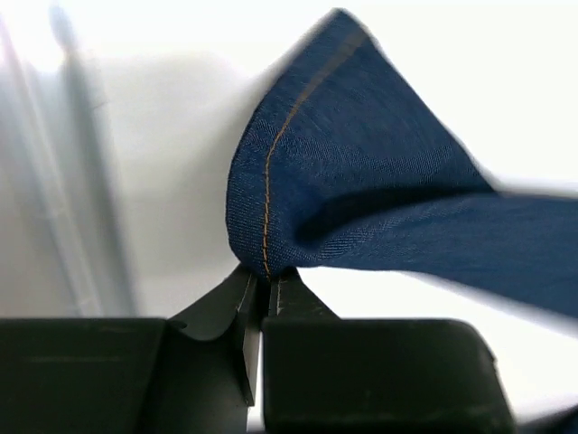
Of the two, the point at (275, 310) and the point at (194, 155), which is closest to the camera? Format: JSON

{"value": "point at (275, 310)"}

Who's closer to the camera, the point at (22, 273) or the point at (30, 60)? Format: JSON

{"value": "point at (30, 60)"}

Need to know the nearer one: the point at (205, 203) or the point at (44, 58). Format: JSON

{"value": "point at (44, 58)"}

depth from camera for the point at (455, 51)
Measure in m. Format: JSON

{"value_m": 0.152}

